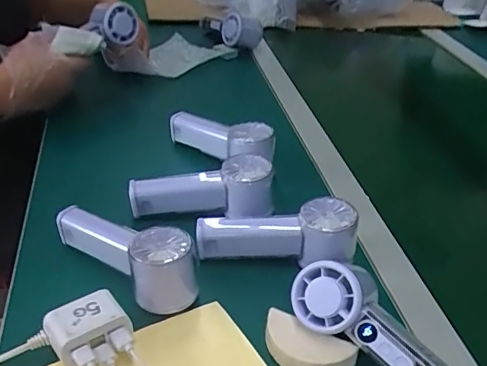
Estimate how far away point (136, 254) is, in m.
0.428
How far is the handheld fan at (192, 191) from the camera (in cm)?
53.3
